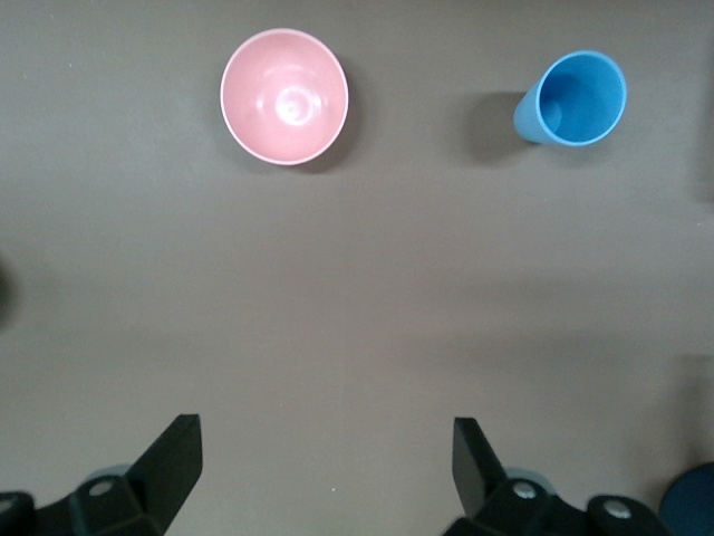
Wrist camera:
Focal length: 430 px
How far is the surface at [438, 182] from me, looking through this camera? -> About 51.7 centimetres from the camera.
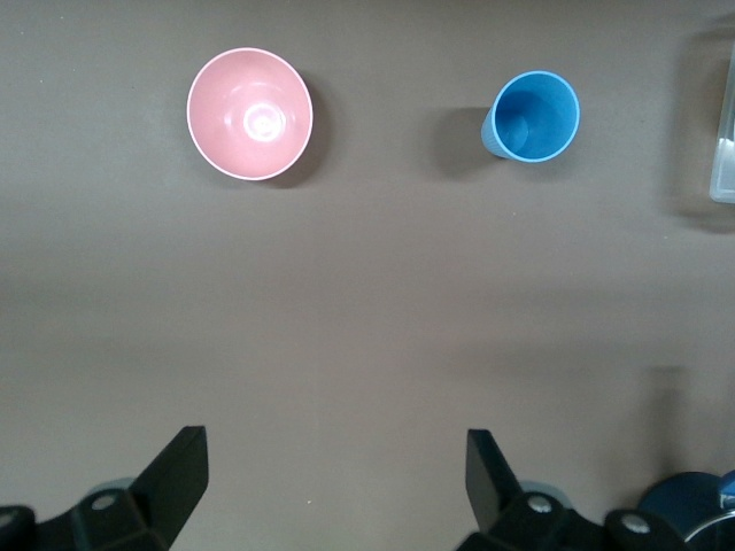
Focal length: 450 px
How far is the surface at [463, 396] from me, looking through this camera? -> About 58.2 centimetres from the camera.
